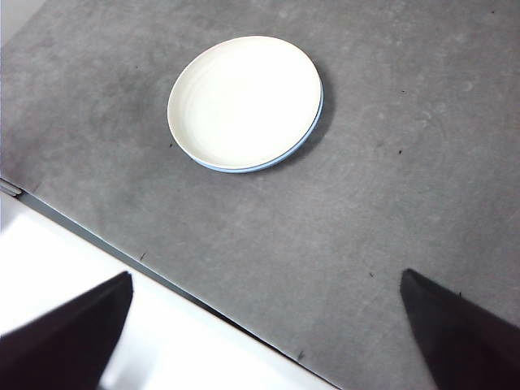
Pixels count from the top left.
Check whether the width of the white plate at 244,101 is under 300 millimeters. Write 1 for yes and 0 for no.
1
So how far away from us is the blue plate at 304,139 in this picture?
443 millimeters
